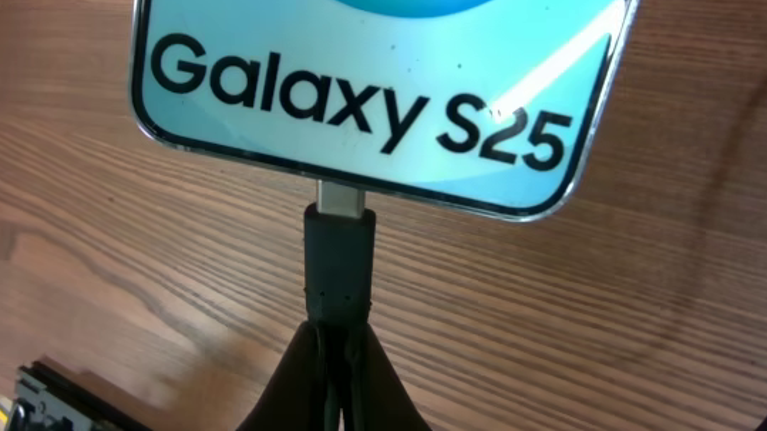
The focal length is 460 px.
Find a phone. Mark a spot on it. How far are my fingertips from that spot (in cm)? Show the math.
Where the fingertips would meet: pixel (335, 343), depth ≈ 9.5 cm
Phone: pixel (377, 54), depth ≈ 6.5 cm
Forward = object depth - fingertip depth = 6.5 - 9.5 = -3.0 cm
Right of the fingertips ≈ 0.6 cm
Down from the fingertips ≈ -5.2 cm
Total distance = sqrt(forward^2 + right^2 + down^2) = sqrt((-3.0)^2 + 0.6^2 + (-5.2)^2) = 6.0 cm
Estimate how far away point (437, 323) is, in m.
0.293
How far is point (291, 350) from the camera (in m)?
0.077
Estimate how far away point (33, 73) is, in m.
0.467
